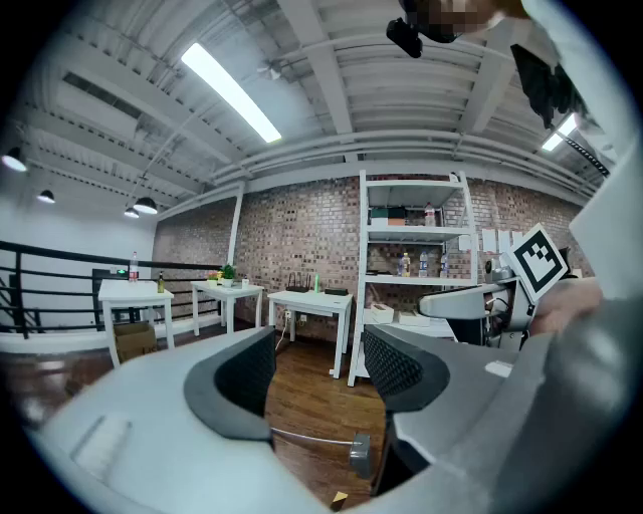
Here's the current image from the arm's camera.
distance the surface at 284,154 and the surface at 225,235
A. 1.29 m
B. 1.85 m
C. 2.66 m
B.

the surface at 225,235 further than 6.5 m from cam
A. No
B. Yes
A.

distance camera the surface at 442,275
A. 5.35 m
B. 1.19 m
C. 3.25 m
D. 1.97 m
B.

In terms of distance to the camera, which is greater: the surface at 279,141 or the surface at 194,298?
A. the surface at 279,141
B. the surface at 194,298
A.

